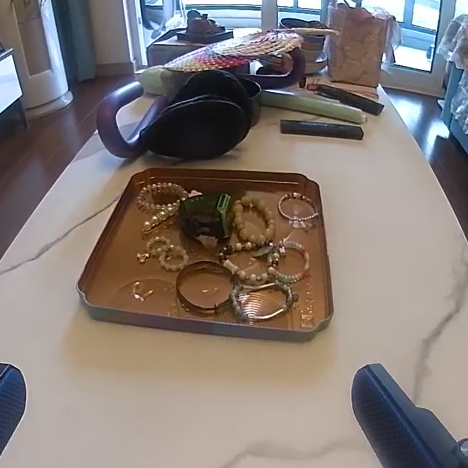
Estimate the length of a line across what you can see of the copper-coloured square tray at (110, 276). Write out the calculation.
Real size ~ 26.2 cm
Edges: (96, 244), (329, 259)
Size in pixels = sqrt((329 - 96)**2 + (259 - 244)**2) = 233 px
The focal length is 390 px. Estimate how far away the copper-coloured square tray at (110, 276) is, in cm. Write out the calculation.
Distance = focal length * real size / size in pixels = 390 * 26.2 / 233 = 43.9 cm
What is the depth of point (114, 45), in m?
2.013
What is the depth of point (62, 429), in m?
0.289
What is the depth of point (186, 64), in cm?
64.8
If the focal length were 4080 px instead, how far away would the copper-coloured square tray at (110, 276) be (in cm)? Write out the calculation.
Distance = focal length * real size / size in pixels = 4080 * 26.2 / 233 = 458.8 cm
